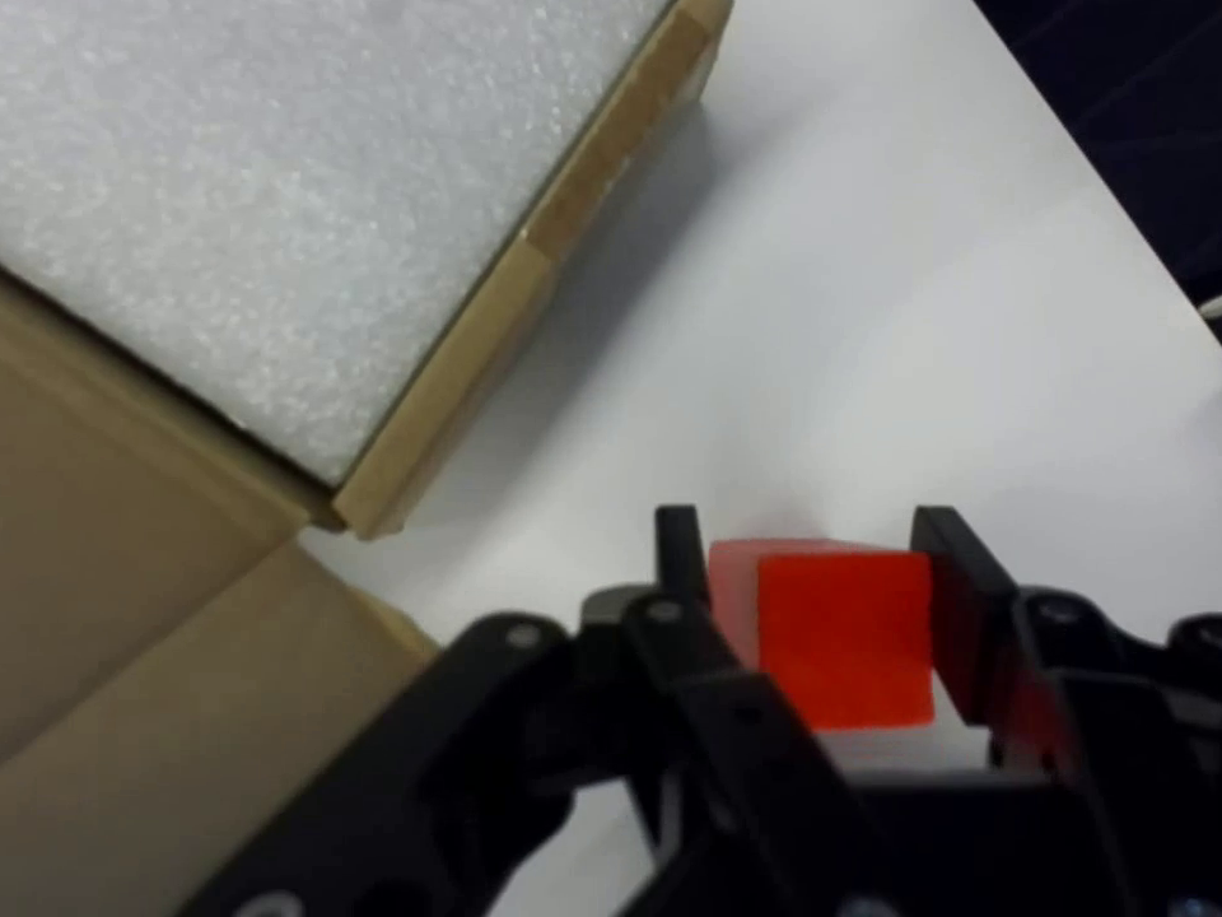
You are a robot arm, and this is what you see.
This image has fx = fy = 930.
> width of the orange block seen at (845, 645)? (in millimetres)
Approximately 28mm.
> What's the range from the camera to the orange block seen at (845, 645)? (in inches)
About 6.1in from the camera.
